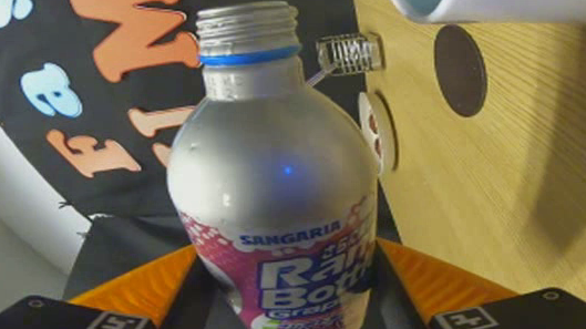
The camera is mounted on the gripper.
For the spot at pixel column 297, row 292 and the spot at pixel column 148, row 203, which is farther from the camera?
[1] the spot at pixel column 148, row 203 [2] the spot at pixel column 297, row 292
1
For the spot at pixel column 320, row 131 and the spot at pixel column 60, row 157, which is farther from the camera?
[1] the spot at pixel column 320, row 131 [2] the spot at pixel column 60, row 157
2
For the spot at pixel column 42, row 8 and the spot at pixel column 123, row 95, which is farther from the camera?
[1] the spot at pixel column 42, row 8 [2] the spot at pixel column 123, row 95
2
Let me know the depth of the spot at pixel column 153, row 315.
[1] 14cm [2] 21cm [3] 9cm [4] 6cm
3
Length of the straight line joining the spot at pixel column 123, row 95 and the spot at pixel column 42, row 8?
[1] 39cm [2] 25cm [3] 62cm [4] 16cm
1
